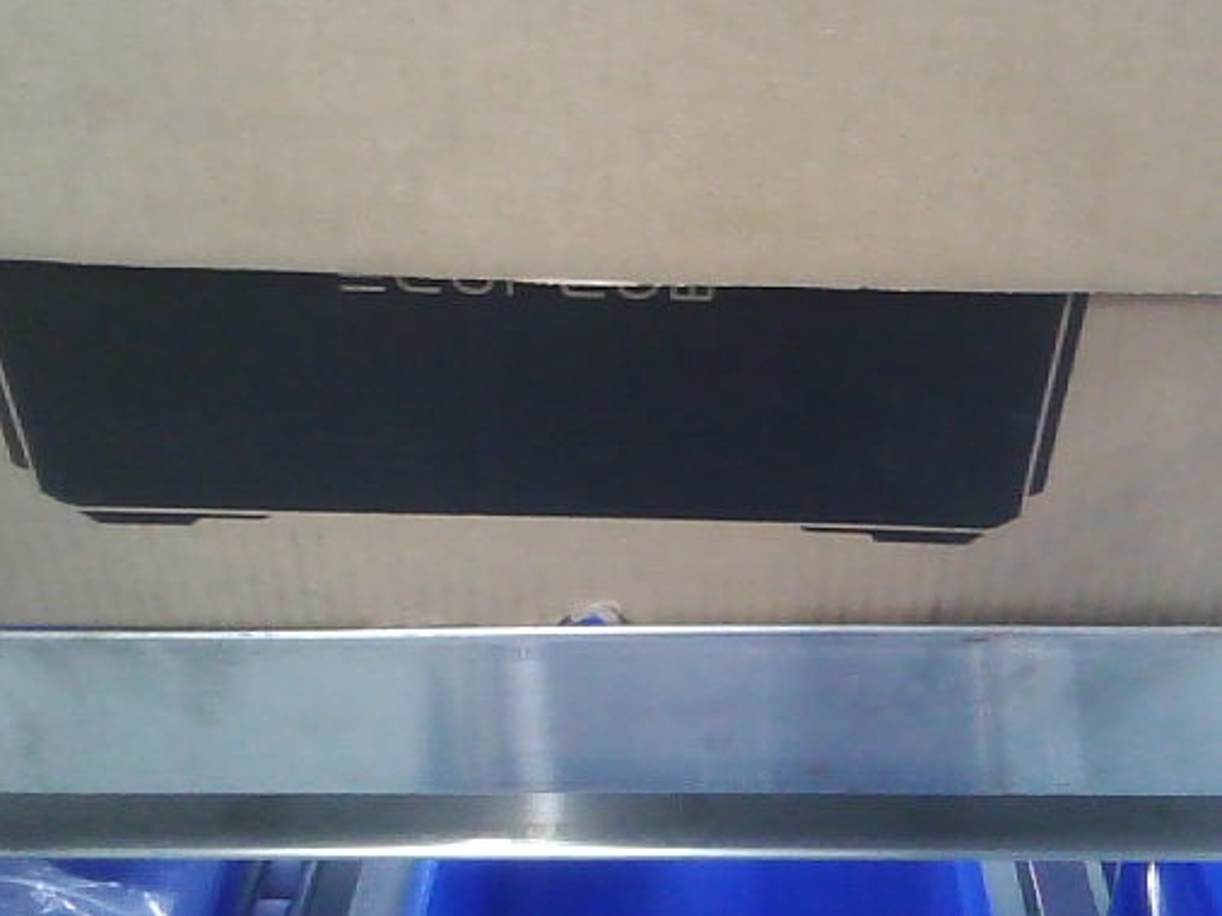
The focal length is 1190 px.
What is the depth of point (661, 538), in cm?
30.4
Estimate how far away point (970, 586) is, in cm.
31.3
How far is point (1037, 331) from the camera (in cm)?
27.3
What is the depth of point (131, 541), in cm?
30.3
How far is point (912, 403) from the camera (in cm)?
28.3
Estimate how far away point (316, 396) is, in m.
0.281
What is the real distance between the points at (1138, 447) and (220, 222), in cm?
21.6
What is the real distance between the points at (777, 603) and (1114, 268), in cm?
12.7
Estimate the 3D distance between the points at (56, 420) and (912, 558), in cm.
21.3
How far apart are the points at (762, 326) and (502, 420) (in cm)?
6.7
